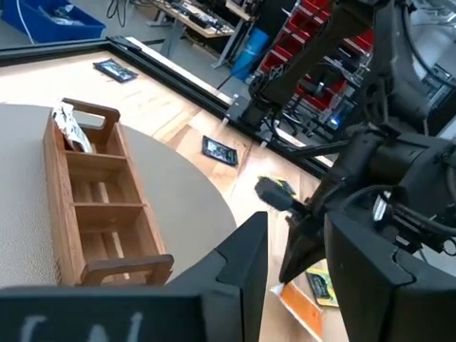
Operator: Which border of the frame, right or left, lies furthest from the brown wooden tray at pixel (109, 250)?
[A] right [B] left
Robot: A
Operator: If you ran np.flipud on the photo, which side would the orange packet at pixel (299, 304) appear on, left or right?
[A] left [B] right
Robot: B
